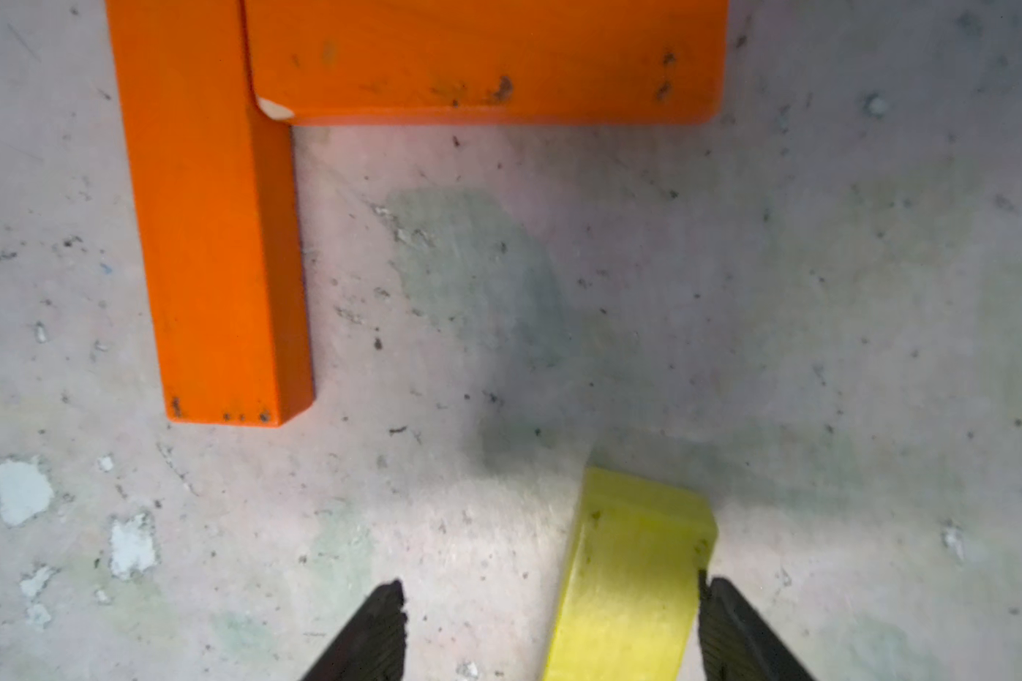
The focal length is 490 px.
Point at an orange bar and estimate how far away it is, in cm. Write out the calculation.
Location: (556, 25)
Edge pixels: (248, 33), (725, 21)
Apparent size = √((725 - 248)² + (33 - 21)²) = 477 px
True size ≈ 9.2 cm
Distance from the camera = focal length × true size / apparent size = 490 × 9.2 / 477 = 9.5 cm
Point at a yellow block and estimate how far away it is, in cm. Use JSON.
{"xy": [644, 534], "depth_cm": 10.4}
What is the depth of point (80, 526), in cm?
14.6
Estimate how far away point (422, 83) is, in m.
0.095
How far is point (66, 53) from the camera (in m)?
0.120
